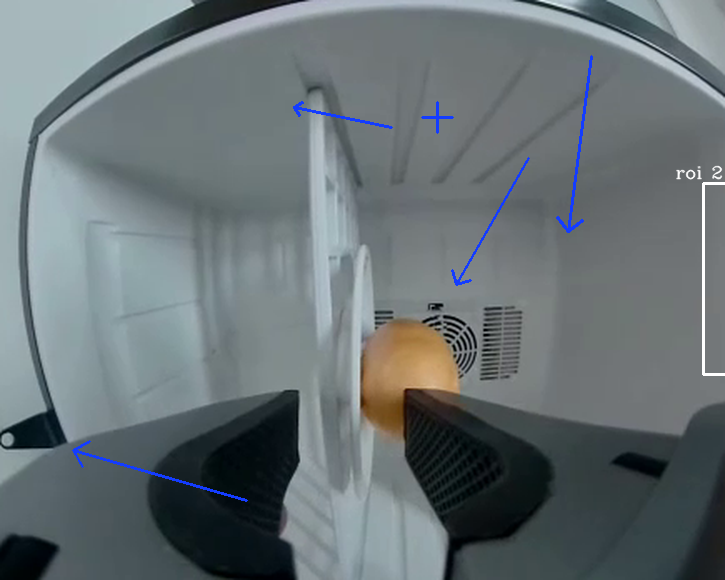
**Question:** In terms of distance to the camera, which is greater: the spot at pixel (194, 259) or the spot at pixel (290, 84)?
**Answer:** The spot at pixel (194, 259).

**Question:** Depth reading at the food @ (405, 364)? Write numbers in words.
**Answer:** Four inches.

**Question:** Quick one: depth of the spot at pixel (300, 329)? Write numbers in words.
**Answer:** Ten inches.

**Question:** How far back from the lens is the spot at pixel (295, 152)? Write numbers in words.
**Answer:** Six inches.

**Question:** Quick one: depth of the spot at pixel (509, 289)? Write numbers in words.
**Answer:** Ten inches.

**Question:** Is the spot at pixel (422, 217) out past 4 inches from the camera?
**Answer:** Yes.

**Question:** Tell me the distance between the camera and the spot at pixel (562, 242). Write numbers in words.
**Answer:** Nine inches.

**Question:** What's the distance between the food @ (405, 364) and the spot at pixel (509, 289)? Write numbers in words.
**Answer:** Eight inches.

